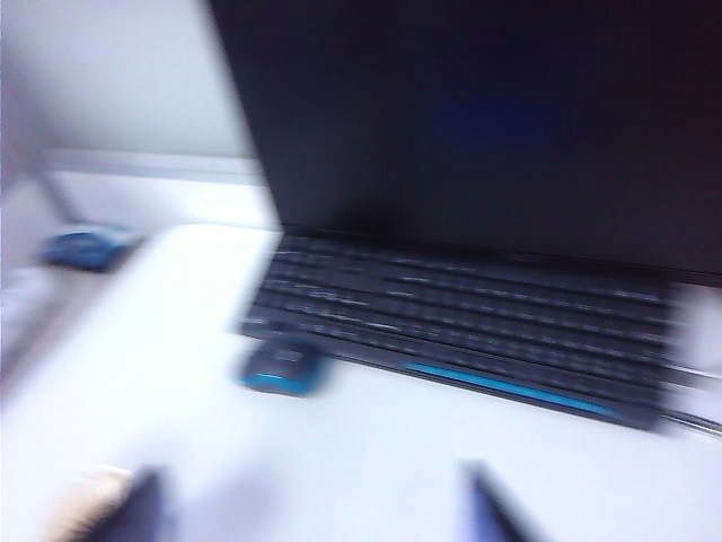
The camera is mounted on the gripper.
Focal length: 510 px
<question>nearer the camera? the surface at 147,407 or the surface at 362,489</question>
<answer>the surface at 362,489</answer>
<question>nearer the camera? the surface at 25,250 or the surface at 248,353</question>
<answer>the surface at 248,353</answer>
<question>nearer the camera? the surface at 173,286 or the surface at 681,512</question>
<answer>the surface at 681,512</answer>
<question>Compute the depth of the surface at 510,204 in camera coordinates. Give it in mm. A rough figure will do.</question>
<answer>457 mm</answer>
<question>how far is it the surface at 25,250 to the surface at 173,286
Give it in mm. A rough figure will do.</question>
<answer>298 mm</answer>
